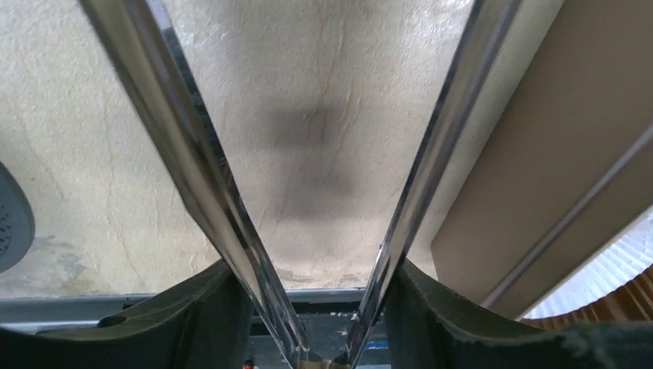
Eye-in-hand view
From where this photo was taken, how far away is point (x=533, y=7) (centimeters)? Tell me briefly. The range from the camera to point (x=533, y=7) is 10.1 cm.
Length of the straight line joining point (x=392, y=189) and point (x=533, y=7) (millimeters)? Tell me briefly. From point (x=392, y=189) to point (x=533, y=7) it is 84 mm.
